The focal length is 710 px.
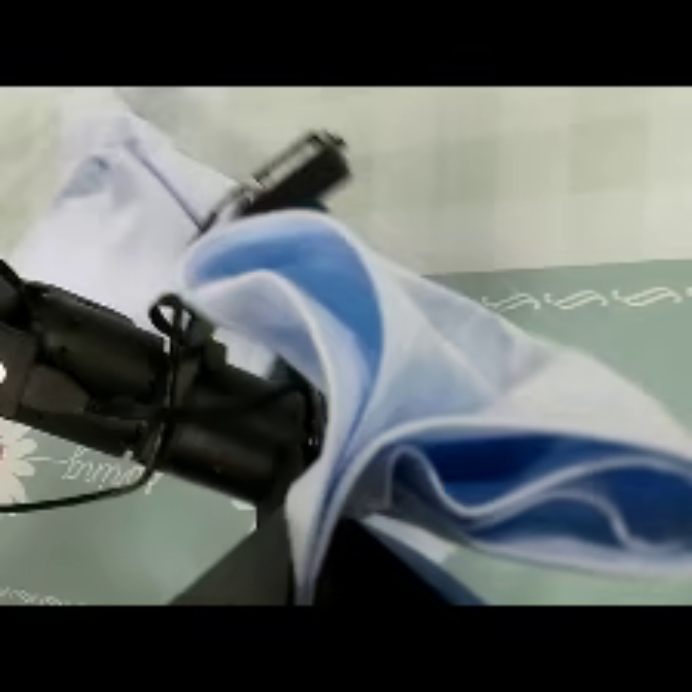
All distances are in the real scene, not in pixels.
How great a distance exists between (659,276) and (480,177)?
114 millimetres

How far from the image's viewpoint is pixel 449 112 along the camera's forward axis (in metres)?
0.43

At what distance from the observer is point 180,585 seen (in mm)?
512

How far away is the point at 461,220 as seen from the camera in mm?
422

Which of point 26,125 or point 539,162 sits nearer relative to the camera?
point 539,162

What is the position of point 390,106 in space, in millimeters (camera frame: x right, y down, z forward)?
(57, -174, 444)

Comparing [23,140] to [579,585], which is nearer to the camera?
[579,585]

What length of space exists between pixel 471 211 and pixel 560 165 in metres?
0.05

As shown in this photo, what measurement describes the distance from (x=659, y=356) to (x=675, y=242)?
0.06m

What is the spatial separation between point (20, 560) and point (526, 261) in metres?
0.47

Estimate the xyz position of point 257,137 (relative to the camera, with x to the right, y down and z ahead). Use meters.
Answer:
(-0.029, -0.171, 0.490)

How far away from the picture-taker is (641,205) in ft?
1.23

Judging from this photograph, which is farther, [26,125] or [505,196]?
[26,125]

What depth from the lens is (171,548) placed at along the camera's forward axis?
517 millimetres

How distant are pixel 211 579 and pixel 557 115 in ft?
1.17

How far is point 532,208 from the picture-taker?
1.319 ft

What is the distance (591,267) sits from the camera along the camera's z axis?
0.39 meters

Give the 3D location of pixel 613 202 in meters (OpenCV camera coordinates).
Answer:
(0.168, -0.098, 0.382)

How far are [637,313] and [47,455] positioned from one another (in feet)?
1.48

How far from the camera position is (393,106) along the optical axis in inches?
17.43

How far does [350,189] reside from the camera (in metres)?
0.46
